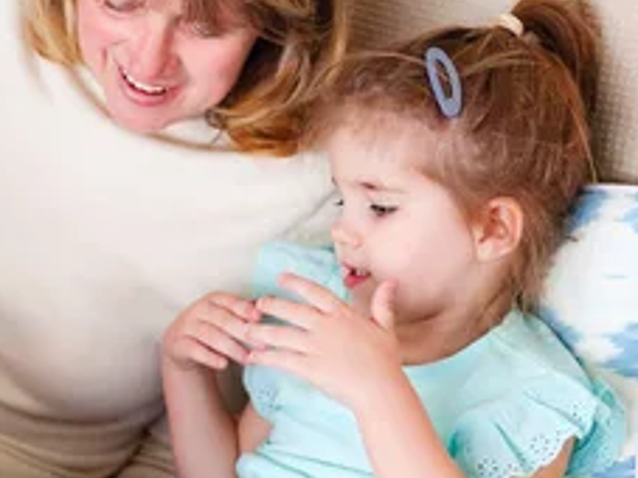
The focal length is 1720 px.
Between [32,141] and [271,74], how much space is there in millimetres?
239

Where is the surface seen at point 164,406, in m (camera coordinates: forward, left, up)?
(1.65, 0.15, -0.16)

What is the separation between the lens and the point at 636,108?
4.67 feet

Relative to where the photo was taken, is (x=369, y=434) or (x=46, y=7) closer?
(x=369, y=434)

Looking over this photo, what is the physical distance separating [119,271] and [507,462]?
439mm

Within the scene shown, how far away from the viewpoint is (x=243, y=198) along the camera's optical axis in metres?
1.53

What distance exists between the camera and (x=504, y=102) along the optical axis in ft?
4.39

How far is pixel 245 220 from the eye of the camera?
154 centimetres

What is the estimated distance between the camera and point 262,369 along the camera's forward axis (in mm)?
1441

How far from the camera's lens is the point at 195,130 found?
1550 millimetres

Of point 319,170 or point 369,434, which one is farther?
point 319,170

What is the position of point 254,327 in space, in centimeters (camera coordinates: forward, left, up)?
(131, 5, -7)

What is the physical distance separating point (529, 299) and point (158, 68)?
1.18 feet

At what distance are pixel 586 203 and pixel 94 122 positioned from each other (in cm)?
45

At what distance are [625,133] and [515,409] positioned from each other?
10.8 inches

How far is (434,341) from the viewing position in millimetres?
1394

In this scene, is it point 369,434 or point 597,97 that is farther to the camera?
point 597,97

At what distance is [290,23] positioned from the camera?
146 cm

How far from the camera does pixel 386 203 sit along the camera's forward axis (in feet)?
4.40

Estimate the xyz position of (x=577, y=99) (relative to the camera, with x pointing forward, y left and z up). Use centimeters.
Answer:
(139, -21, 11)

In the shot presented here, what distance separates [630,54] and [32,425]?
0.64m
